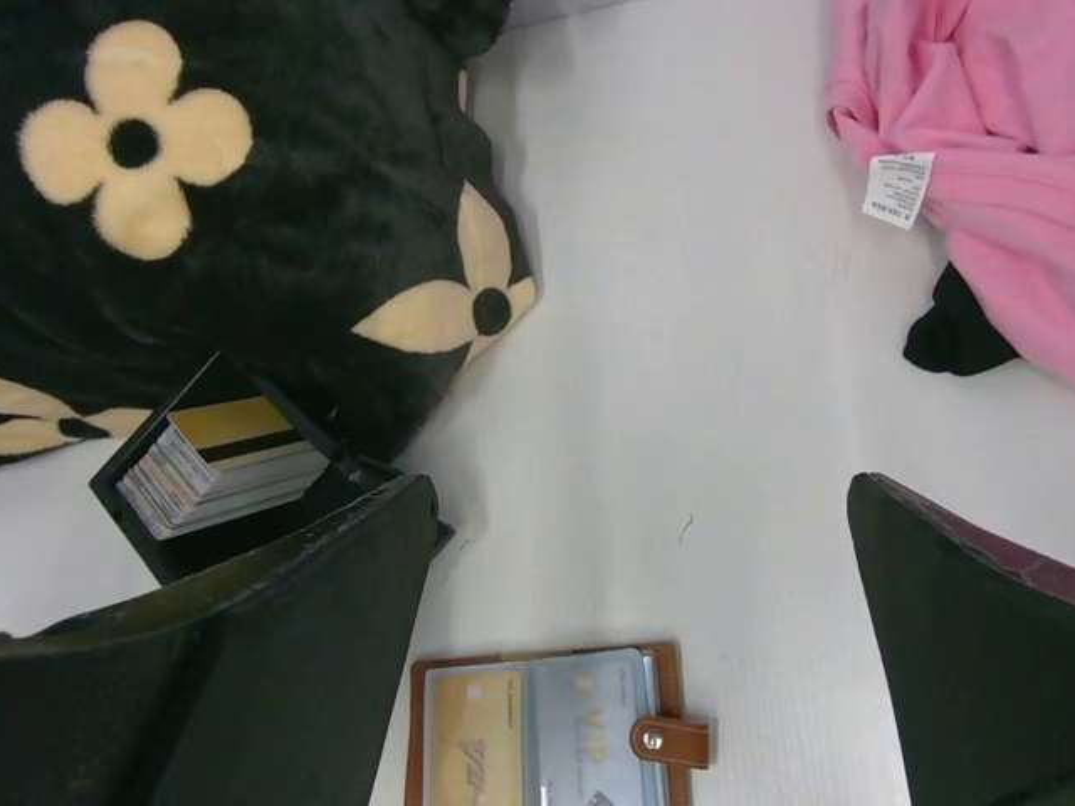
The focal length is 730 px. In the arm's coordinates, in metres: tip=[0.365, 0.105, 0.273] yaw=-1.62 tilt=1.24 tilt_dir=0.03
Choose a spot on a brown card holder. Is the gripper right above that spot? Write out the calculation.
Brown card holder: at (667, 739)
Spot straight below the gripper: (763, 597)
Error right in the picture: about -0.051 m
Error up in the picture: about -0.069 m
Picture right, in the arm's axes = (cos(yaw), sin(yaw)) = (cos(-1.62), sin(-1.62)) = (-0.049, -0.999)
Picture up, in the arm's axes = (-sin(yaw), cos(yaw)) = (0.999, -0.049)
Move = error right * picture right + error up * picture up = -0.051 * (-0.049, -0.999) + (-0.069) * (0.999, -0.049) = (-0.066, 0.054) m
Goal = tip + move = (0.365, 0.105) + (-0.066, 0.054) = (0.299, 0.159) m
Distance to move = sqrt((-0.066)^2 + 0.054^2) = 0.085 m
Lined up (within 0.02 m)? 0.085 >= 0.02, so no
